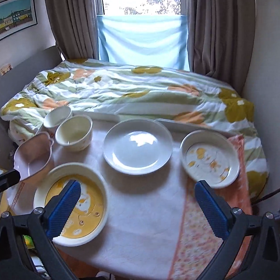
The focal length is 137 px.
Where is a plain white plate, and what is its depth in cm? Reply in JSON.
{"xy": [137, 147], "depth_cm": 37.7}
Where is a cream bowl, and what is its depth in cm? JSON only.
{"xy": [74, 132], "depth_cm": 40.1}
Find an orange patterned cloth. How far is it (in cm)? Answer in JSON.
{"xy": [205, 235], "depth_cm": 21.5}
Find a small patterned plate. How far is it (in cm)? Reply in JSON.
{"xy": [209, 159], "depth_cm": 33.7}
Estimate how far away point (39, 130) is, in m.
0.389
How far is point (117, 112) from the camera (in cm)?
74.0
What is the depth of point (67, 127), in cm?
38.4
